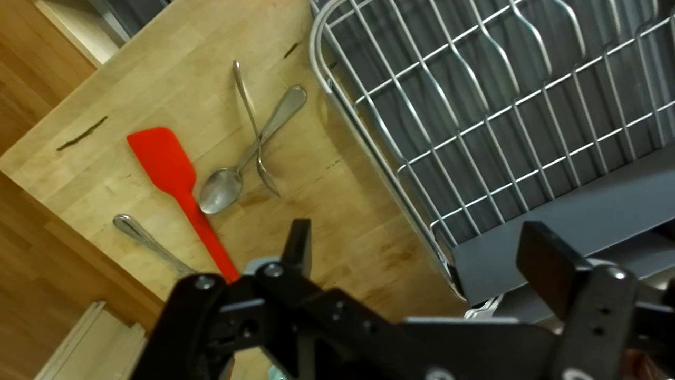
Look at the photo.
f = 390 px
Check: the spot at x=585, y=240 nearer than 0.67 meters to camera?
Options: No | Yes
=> Yes
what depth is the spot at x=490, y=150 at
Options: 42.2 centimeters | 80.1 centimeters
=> 42.2 centimeters
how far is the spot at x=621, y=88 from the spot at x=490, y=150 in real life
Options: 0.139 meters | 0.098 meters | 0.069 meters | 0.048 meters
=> 0.139 meters
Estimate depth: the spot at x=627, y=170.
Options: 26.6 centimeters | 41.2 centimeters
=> 41.2 centimeters
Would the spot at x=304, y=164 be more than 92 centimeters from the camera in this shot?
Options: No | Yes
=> No
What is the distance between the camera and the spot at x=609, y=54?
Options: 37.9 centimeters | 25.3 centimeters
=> 37.9 centimeters
